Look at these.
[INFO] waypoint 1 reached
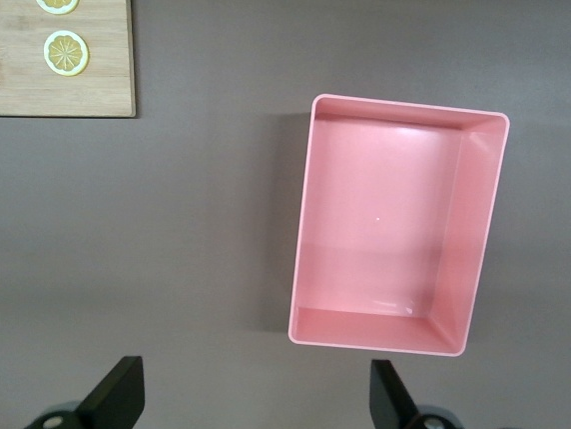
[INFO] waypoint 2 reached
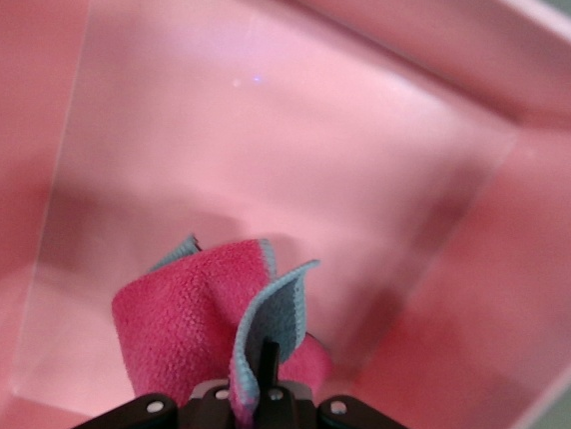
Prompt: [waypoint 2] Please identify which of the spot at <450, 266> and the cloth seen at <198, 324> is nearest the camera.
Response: The cloth seen at <198, 324>.

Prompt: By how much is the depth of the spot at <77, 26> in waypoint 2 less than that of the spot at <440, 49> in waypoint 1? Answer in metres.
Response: 0.373 m.

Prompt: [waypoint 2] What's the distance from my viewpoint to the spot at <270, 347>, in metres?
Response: 0.151 m.

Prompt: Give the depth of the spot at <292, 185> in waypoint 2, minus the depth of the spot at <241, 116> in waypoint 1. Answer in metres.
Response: -0.349 m.

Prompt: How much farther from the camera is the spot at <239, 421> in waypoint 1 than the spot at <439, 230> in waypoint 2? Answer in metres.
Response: 0.412 m.

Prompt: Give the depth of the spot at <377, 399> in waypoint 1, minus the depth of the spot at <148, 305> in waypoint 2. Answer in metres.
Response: -0.042 m.

